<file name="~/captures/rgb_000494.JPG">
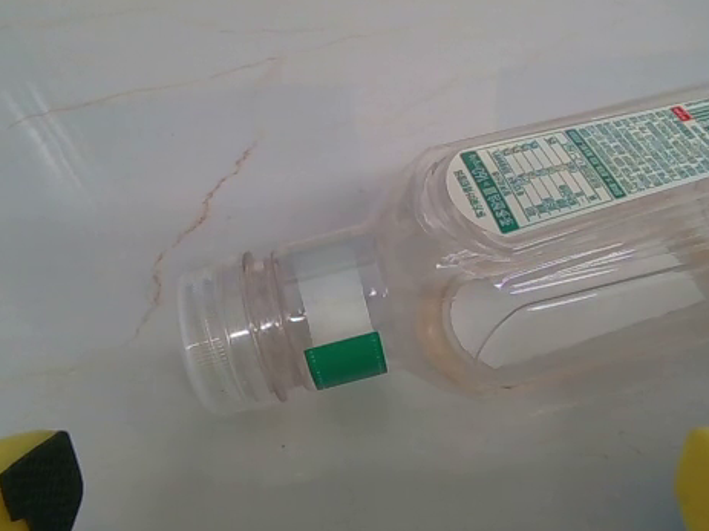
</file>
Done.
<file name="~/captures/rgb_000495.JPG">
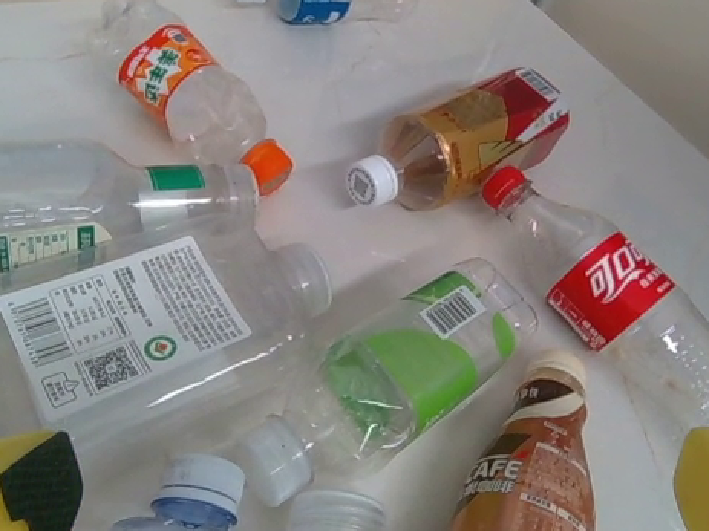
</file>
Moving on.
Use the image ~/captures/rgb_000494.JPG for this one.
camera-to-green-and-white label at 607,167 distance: 14cm.
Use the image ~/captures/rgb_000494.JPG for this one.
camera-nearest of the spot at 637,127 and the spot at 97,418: The spot at 637,127.
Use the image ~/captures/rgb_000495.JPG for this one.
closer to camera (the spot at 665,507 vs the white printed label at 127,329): The white printed label at 127,329.
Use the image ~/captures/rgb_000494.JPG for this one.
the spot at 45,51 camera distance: 33cm.
